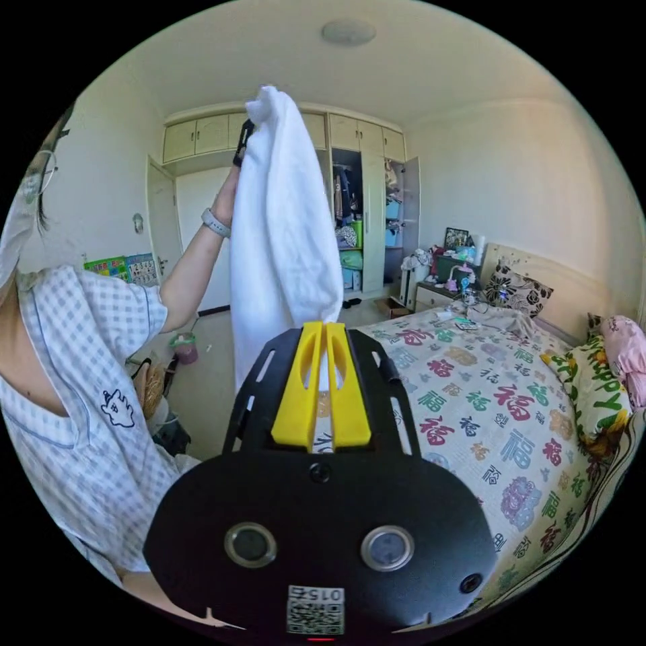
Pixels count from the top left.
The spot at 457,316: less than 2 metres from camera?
Yes.
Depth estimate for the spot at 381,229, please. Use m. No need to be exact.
Around 2.4 metres.
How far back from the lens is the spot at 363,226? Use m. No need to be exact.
Around 2.3 metres.
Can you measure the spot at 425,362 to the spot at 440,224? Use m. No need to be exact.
Around 2.1 metres.
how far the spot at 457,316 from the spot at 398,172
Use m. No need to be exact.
Around 2.4 metres.
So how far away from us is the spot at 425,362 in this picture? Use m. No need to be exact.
Around 0.8 metres.
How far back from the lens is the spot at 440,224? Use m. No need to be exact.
Around 1.9 metres.
